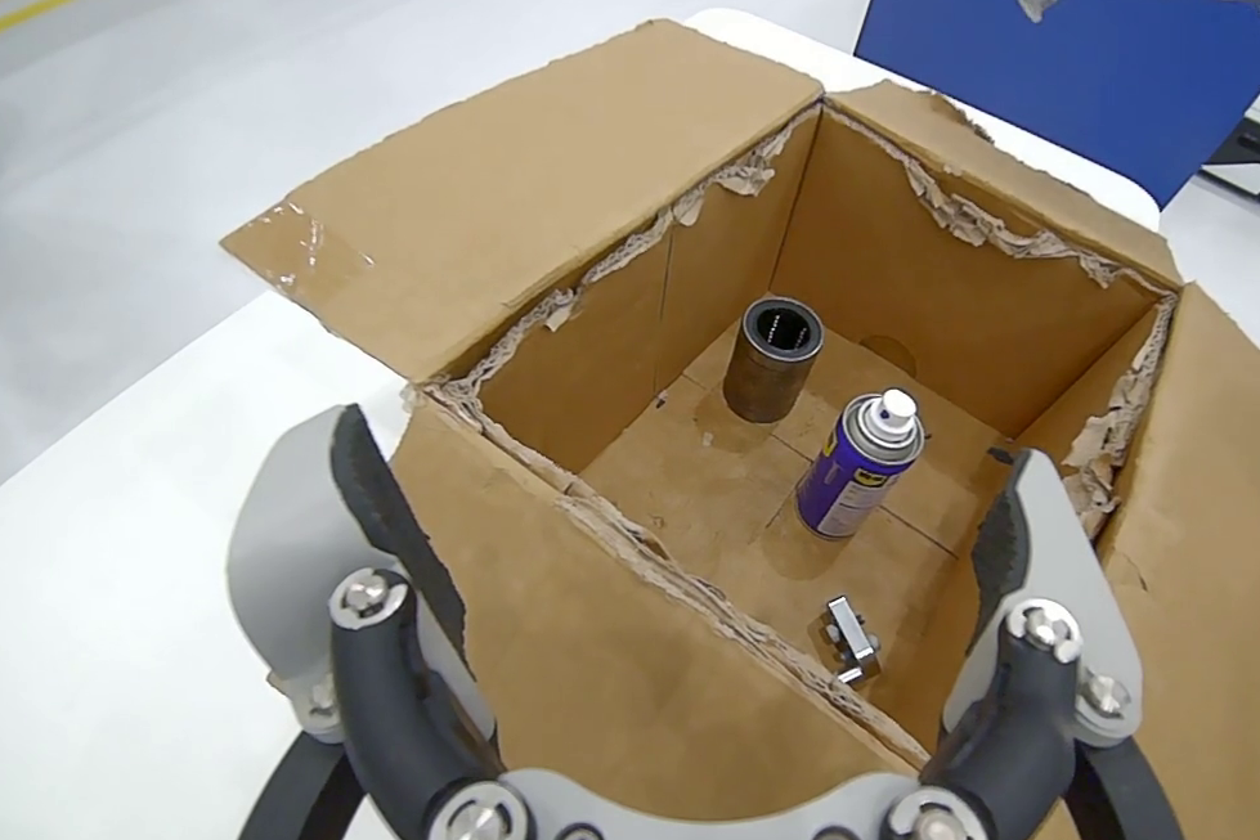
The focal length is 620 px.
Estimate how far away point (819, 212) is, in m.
0.416
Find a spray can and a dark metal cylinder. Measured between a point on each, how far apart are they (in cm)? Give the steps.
Spray can: pixel (873, 444), depth: about 30.5 cm
Dark metal cylinder: pixel (781, 336), depth: about 39.9 cm
Offset in the image plane: about 7.5 cm
Depth offset = 39.9 - 30.5 = 9.4 cm
Distance = sqrt(offset in the image plane^2 + depth offset^2) = sqrt(7.5^2 + 9.4^2) = 12.0 cm
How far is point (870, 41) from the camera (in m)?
1.093
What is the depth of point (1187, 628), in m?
0.208
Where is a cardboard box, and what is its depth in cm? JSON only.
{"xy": [557, 251], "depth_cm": 25.2}
